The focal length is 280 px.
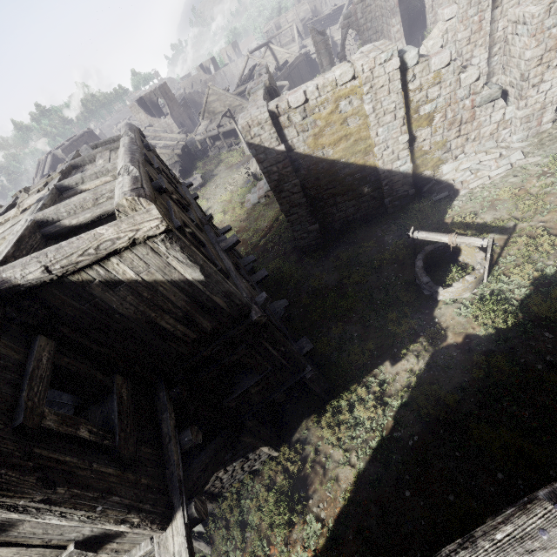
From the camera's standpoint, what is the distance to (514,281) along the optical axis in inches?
321

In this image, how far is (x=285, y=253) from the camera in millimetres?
17062

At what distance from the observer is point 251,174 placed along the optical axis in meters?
25.9

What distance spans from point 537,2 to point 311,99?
7789 mm

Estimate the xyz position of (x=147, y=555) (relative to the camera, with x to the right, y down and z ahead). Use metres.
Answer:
(-1.75, 3.70, 3.72)

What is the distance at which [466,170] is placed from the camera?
11906 mm

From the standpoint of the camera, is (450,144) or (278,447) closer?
(278,447)

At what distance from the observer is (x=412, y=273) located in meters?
10.8

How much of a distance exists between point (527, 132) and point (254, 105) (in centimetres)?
1119

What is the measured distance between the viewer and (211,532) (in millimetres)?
7945

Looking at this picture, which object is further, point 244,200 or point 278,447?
point 244,200

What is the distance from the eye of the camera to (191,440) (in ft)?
14.7

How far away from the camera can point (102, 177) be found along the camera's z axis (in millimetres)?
7098

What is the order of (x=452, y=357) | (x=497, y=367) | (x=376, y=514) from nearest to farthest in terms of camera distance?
(x=376, y=514) < (x=497, y=367) < (x=452, y=357)

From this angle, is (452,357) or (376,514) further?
(452,357)

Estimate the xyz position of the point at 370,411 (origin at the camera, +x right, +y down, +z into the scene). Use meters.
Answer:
(2.60, 3.76, 7.89)

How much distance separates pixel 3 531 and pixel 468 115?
15.9 m

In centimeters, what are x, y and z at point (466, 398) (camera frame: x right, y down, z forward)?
(472, 300, 698)

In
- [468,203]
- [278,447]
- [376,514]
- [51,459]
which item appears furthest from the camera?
[468,203]

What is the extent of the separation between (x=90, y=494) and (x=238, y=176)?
2869cm

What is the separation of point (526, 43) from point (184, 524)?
621 inches

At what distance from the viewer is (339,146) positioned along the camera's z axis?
1173cm

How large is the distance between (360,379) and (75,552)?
25.0 ft
